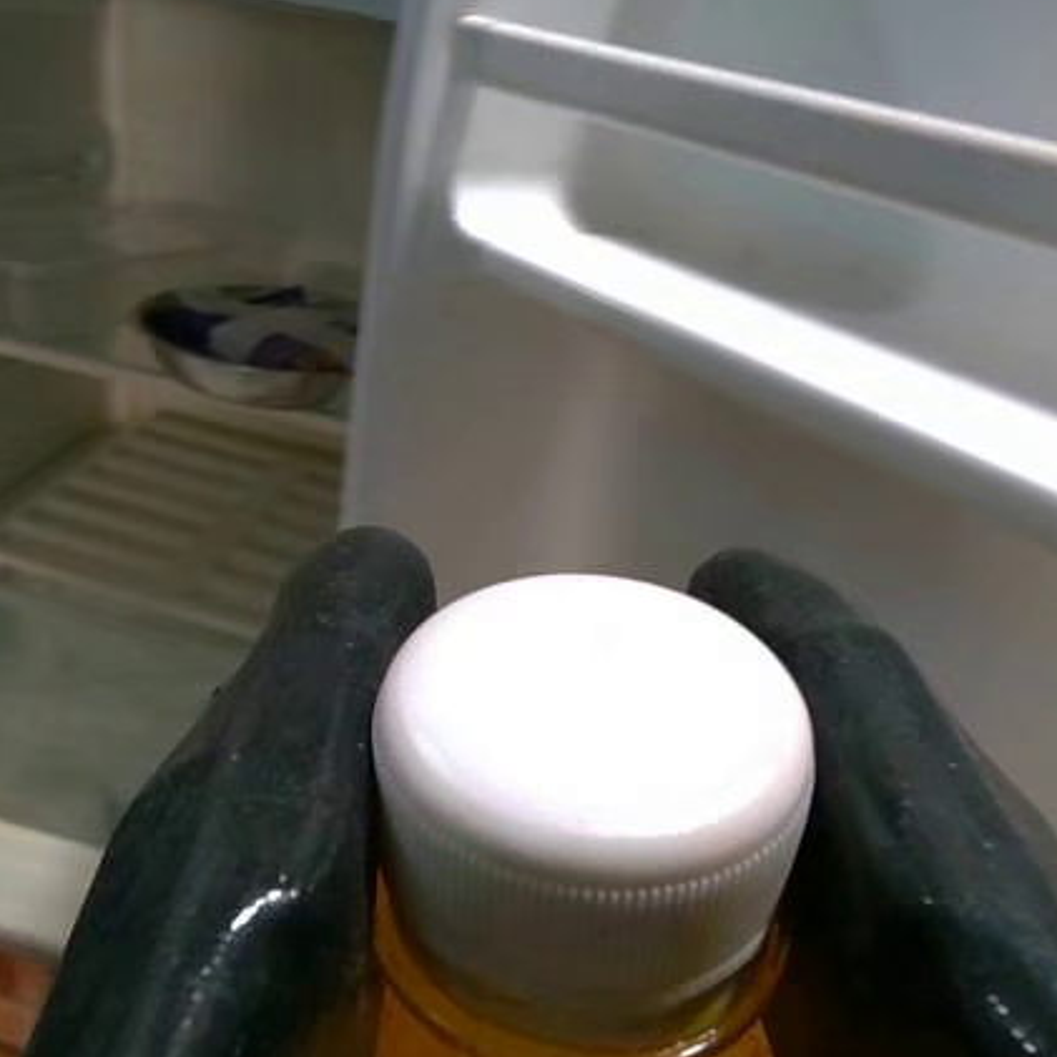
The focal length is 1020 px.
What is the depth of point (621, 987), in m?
0.062
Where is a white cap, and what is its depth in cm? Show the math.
Position in the image: (596, 744)
Opposite edges: (593, 576), (593, 1035)
Span in pixels = 1035 - 576 = 459 px
Real span ≈ 3.1 cm
Distance from the camera = focal length * real span / span in pixels = 1020 * 3.1 / 459 = 6.9 cm
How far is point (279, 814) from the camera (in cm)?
6.0
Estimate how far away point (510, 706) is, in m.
0.066
